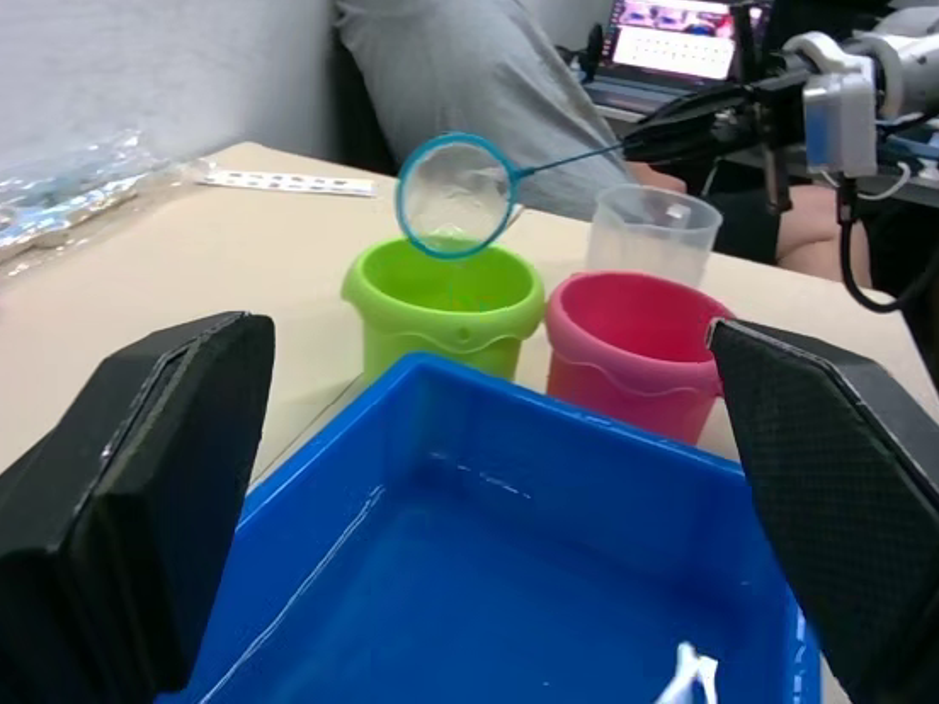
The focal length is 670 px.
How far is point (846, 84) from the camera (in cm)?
31.8
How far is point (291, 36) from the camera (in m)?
0.880
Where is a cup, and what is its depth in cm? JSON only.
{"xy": [659, 232], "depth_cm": 42.9}
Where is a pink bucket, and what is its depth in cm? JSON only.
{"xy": [633, 359], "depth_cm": 32.4}
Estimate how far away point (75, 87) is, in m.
0.634
